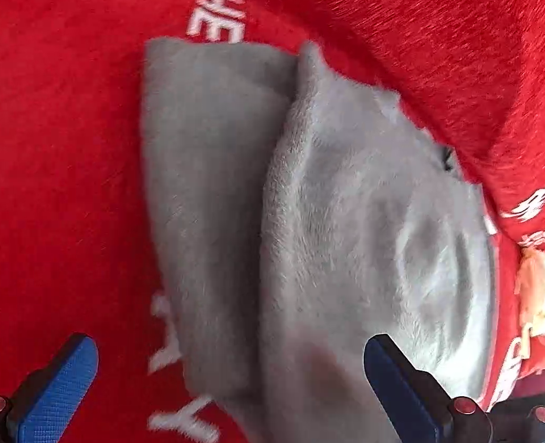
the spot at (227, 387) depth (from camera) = 12.4 cm
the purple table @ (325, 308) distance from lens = not in this picture
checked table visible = no
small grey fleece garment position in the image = (333, 226)
